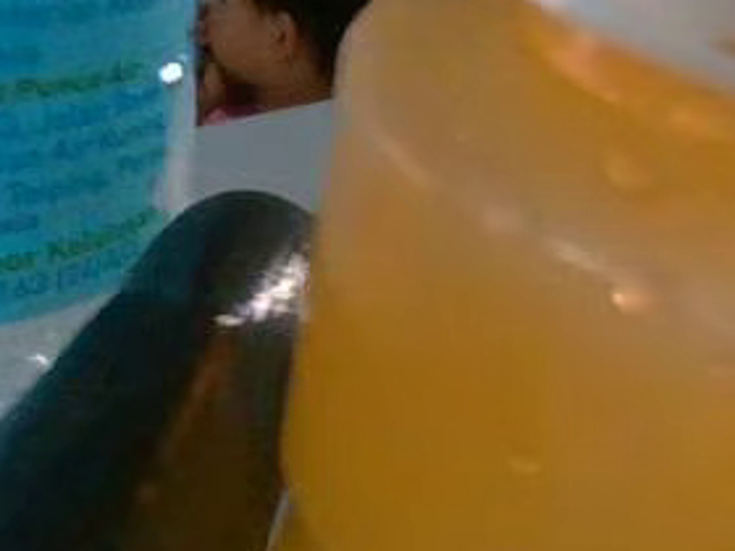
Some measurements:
need distance point (292,442) to point (534,19)
Answer in centimeters.
3.4 cm
Need depth of point (132,337) from the camera. Answer in centimeters.
6.9 cm
Which is closest to the camera between point (145,366) and point (40,226)?
point (145,366)
How long would a straight line from point (51,187) to point (40,226) be (centimeters)?
0.5 cm
What's the depth to point (3,237) (centimeters)?
12.4 cm
